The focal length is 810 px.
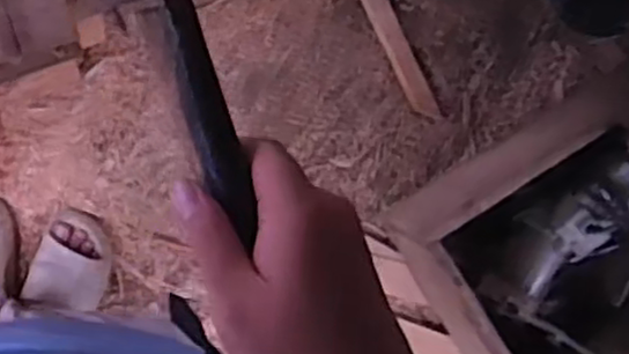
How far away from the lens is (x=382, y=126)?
4.636 ft

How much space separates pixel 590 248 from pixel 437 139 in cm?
34.9

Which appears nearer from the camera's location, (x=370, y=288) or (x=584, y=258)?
(x=370, y=288)

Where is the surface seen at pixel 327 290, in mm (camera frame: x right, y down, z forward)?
(5, 50, 372)

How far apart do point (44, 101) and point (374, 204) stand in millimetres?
570

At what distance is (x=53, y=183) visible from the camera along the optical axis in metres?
1.288

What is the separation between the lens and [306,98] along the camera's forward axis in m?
1.371

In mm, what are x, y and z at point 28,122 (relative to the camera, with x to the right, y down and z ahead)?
(-449, -85, 1242)

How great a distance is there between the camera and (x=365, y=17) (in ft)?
4.595

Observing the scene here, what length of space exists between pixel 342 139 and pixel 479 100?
0.257 metres

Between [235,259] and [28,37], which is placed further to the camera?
[28,37]

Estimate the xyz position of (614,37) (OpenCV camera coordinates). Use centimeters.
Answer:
(54.7, -25.8, 153.1)

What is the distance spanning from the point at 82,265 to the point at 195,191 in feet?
3.233

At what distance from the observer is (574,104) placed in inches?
53.25

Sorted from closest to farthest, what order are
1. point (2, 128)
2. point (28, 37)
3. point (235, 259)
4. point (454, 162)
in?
point (235, 259), point (28, 37), point (2, 128), point (454, 162)

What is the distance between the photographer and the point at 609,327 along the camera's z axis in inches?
47.88

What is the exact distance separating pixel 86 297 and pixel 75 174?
20.2 centimetres

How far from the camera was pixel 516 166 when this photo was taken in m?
1.227

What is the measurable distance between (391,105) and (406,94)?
0.109ft

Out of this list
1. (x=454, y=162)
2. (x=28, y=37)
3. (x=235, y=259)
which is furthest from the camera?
(x=454, y=162)

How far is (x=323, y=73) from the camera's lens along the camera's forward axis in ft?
4.511

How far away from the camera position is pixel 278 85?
4.521ft

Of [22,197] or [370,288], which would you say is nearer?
[370,288]
